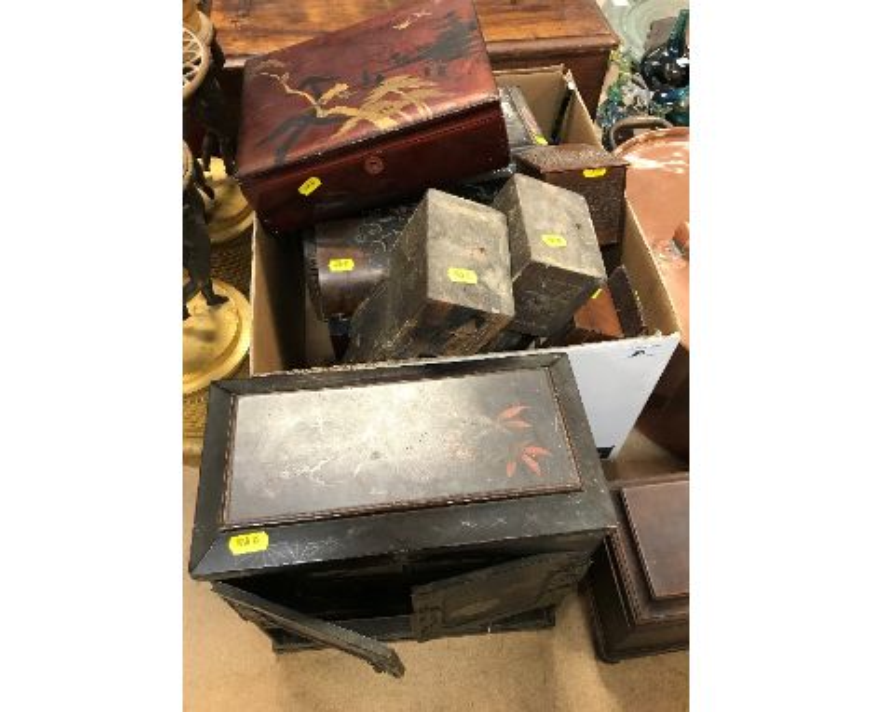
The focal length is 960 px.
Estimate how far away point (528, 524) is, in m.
0.766
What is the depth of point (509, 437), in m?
0.798
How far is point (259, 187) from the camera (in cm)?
92.0
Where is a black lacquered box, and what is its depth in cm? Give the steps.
Pixel: (399, 502)
Edge pixels: (194, 520), (600, 479)
Apparent size = √((600 − 194)² + (520 − 479)²) = 408 px
Real size ≈ 33.9 cm
Distance = focal length × real size / apparent size = 960 × 33.9 / 408 = 79.8 cm
